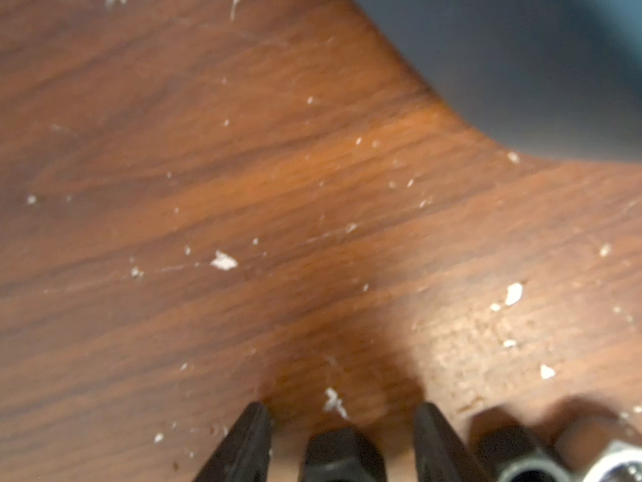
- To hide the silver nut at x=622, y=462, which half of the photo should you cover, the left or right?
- right
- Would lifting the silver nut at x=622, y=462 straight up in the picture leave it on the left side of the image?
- no
